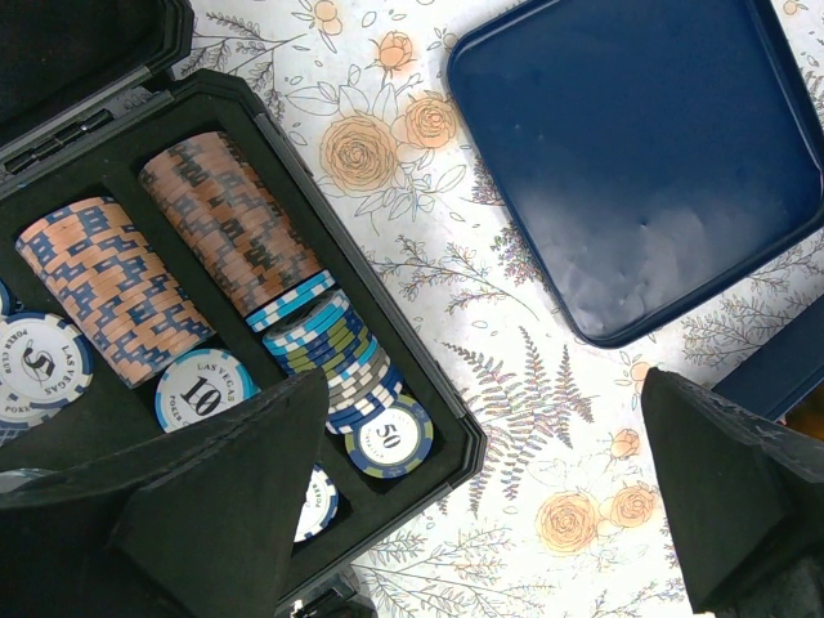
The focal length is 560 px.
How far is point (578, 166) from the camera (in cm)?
30.7
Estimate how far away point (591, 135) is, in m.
0.307
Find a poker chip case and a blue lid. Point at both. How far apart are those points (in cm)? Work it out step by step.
Poker chip case: pixel (66, 112), depth ≈ 21.3 cm
Blue lid: pixel (635, 103), depth ≈ 31.0 cm
Gap across the image ≈ 24.9 cm
Depth gap = 31.0 − 21.3 = 9.7 cm
Straight-line distance = √(gap across the image² + depth gap²) = √(24.9² + 9.7²) = 26.7 cm
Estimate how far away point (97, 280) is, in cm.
20.5
